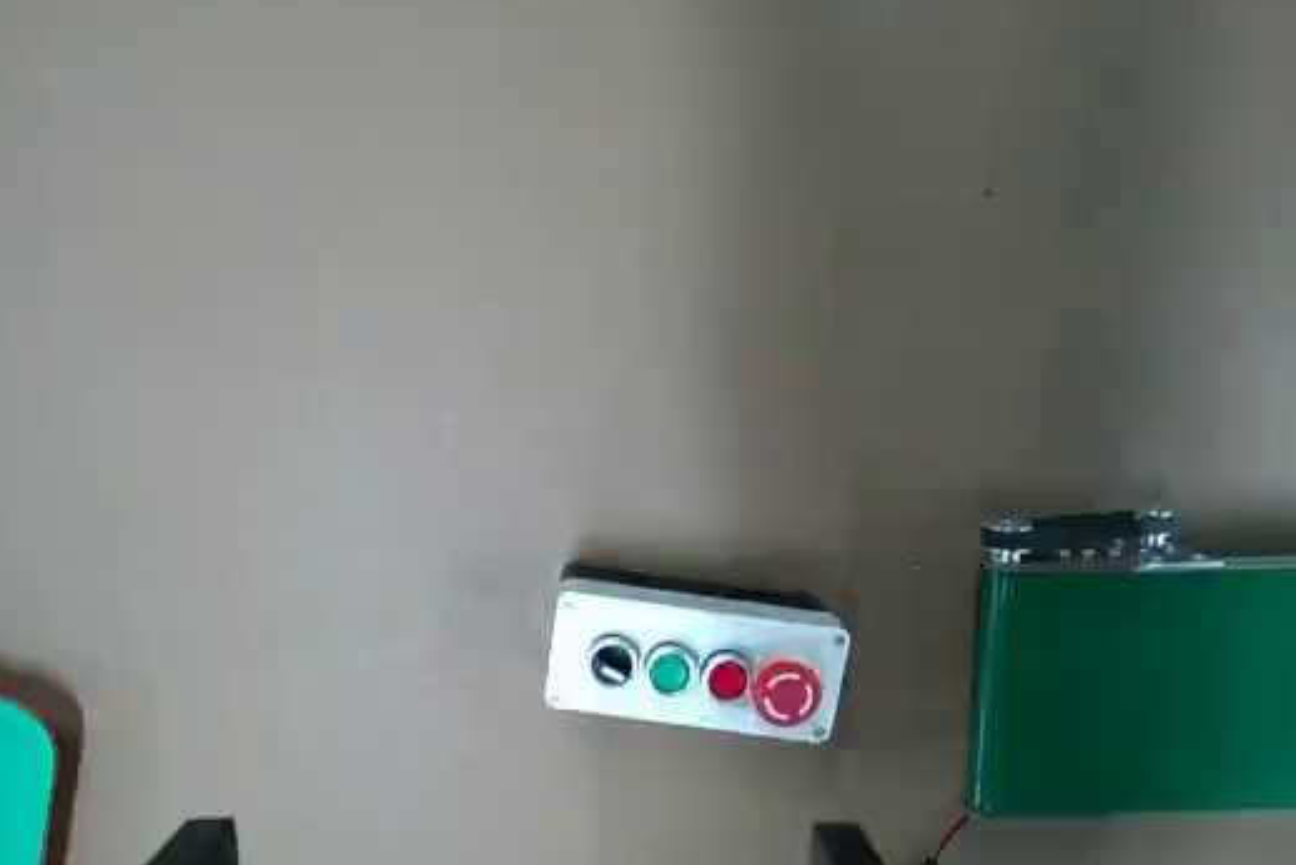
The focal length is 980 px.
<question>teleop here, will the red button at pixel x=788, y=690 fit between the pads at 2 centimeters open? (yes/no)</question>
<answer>no</answer>
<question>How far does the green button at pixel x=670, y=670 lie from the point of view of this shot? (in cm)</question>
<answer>55.4 centimeters</answer>
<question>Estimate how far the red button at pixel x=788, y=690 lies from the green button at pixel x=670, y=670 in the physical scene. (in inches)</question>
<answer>2.6 inches</answer>
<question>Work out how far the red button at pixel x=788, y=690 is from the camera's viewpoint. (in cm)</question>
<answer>54.4 centimeters</answer>
